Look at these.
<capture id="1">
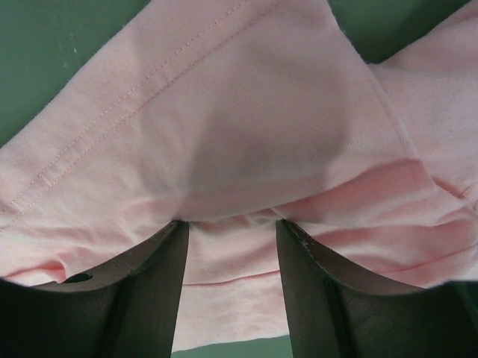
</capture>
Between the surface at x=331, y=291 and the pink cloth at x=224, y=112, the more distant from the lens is the pink cloth at x=224, y=112.
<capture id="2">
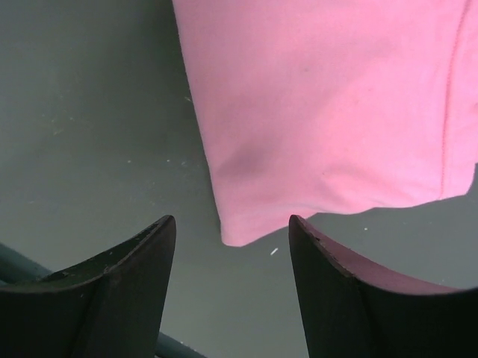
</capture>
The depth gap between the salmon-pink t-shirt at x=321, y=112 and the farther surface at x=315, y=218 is 6.5 centimeters.
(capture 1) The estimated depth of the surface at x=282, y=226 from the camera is 13.0 centimeters.
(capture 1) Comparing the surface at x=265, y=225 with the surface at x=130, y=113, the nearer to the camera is the surface at x=130, y=113.
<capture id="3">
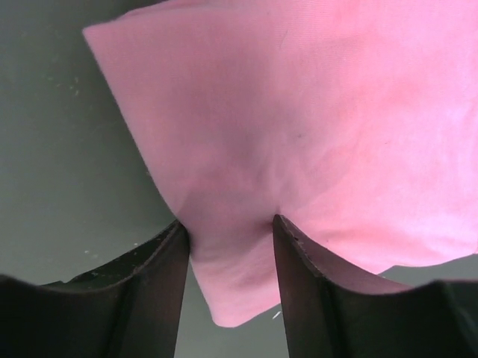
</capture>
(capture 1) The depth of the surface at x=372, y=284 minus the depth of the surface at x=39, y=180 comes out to -5.9 centimeters.
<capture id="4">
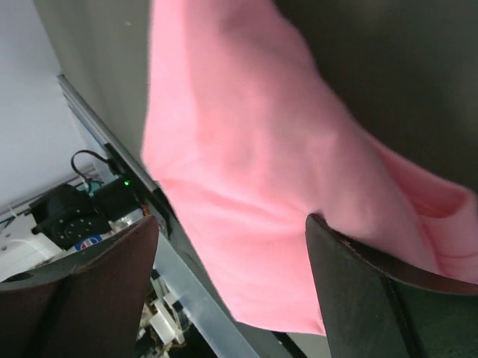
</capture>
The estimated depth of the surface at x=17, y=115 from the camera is 60.4 centimeters.
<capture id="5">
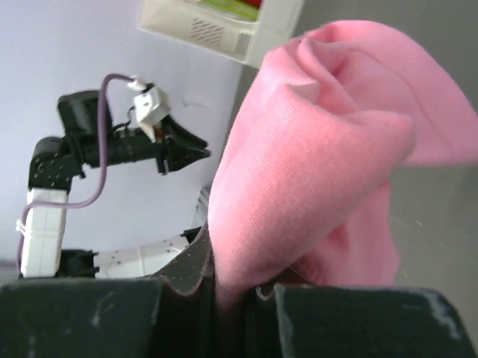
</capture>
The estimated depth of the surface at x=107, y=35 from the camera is 72.6 centimeters.
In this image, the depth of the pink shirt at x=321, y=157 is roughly 7.1 centimeters.
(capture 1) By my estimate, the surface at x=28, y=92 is 11.2 centimeters from the camera.
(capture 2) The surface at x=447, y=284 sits 35.3 centimeters from the camera.
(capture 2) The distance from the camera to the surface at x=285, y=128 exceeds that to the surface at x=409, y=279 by 10.1 centimeters.
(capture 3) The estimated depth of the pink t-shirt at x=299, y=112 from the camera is 12.6 centimeters.
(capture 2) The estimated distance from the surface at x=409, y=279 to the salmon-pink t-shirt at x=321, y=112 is 12.3 centimeters.
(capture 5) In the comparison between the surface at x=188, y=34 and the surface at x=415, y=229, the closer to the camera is the surface at x=415, y=229.
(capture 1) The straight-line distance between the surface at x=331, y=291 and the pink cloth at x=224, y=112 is 7.2 centimeters.
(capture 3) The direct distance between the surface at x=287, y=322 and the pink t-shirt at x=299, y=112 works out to 8.5 centimeters.
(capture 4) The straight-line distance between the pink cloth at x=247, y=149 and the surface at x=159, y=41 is 6.4 centimeters.
